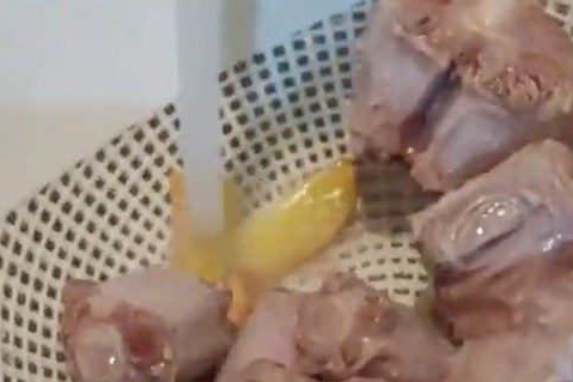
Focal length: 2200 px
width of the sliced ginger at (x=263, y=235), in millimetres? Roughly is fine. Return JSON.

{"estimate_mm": 30}

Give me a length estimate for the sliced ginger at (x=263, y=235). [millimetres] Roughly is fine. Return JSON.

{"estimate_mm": 53}

